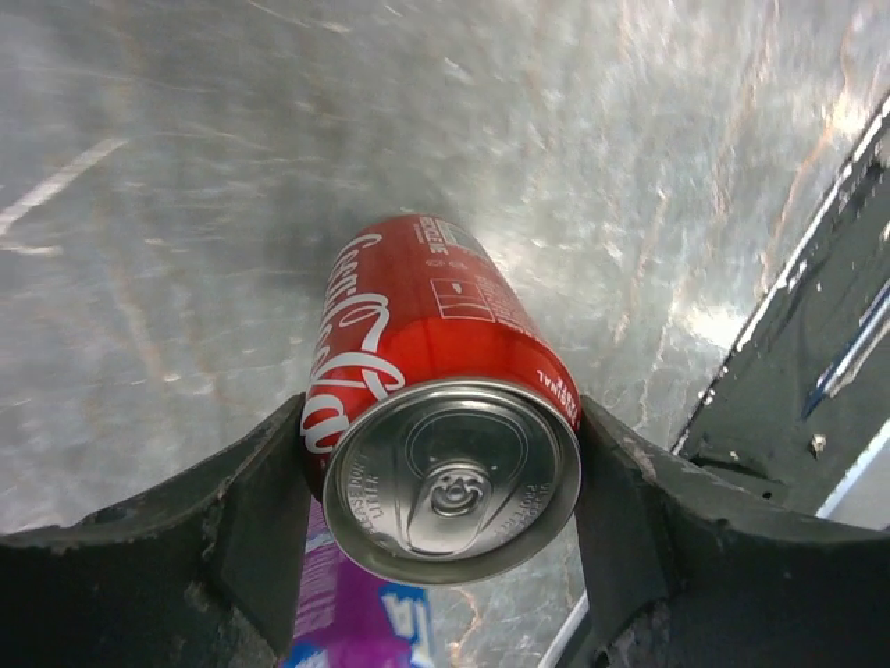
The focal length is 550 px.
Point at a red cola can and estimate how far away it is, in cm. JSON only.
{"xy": [442, 409], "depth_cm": 10.3}
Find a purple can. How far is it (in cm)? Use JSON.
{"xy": [359, 619], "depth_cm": 19.6}
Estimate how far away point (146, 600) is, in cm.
6.0
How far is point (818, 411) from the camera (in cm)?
29.6
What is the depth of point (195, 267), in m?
0.225
